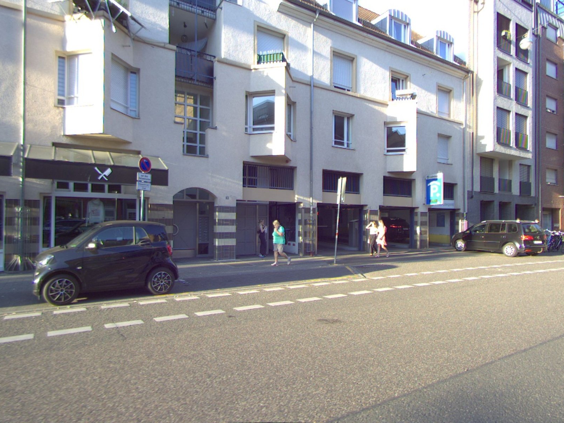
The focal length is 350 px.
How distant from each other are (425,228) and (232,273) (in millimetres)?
17880

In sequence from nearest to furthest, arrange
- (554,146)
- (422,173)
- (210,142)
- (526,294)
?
(526,294) < (210,142) < (422,173) < (554,146)

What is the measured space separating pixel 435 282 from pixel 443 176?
550 inches

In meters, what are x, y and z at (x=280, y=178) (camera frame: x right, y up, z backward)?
(-0.12, 1.57, -17.35)

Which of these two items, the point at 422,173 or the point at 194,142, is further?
the point at 422,173

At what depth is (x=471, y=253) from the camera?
55.3 ft

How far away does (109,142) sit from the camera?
36.8 feet

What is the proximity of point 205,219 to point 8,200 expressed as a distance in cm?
666

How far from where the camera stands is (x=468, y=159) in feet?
73.9

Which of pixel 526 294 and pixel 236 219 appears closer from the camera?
pixel 526 294

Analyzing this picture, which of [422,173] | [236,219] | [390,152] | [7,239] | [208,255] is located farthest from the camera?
[422,173]

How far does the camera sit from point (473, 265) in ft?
40.5

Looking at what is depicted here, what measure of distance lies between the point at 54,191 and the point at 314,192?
32.8ft

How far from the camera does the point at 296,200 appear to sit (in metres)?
15.6

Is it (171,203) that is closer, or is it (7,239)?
(7,239)

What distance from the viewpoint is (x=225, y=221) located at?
43.9 feet

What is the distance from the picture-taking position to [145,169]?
31.3ft

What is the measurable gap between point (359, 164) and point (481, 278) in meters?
8.90

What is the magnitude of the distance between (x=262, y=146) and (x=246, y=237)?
4.05 m

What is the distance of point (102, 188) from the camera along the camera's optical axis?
1125 cm

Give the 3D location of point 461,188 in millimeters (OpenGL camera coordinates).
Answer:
(11132, 1370, -21926)

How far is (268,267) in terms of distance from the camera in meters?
11.5

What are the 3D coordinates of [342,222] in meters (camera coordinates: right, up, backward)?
(5.38, -0.92, -31.18)
